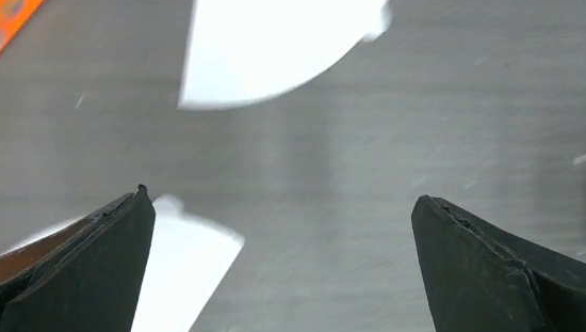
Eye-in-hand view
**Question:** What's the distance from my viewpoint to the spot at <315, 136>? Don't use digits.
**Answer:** Two hundred seventy-six millimetres.

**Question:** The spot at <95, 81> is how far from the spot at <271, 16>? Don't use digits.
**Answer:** One hundred six millimetres.

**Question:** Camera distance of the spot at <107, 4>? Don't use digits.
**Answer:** Two hundred fifty-three millimetres.

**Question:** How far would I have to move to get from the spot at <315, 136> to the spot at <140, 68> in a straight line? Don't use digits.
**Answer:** One hundred eight millimetres.

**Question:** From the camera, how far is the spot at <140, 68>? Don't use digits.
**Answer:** Two hundred fifty-nine millimetres.

